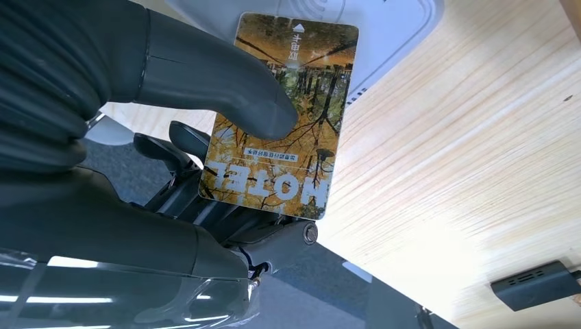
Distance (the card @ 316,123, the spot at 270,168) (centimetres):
3
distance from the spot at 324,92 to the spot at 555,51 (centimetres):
15
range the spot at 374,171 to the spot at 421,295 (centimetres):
20
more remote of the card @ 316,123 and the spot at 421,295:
spot at 421,295
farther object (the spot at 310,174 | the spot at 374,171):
spot at 374,171
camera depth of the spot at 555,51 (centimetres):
17
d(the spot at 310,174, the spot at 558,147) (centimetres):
20
